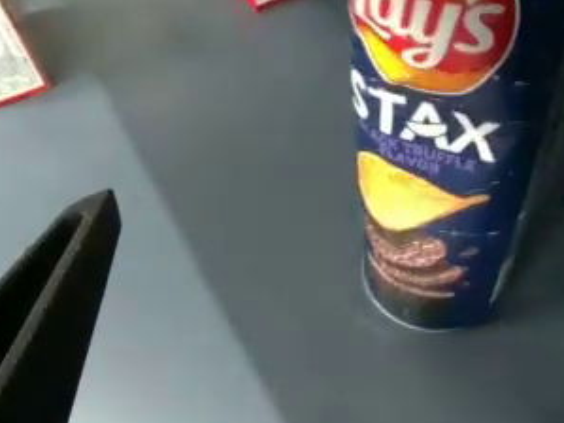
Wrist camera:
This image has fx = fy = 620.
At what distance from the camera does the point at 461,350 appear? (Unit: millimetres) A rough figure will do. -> Roughly 271 mm
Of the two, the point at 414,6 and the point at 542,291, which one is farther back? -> The point at 542,291
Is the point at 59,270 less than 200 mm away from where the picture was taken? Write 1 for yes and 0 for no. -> 1
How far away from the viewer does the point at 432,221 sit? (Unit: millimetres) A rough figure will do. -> Roughly 218 mm
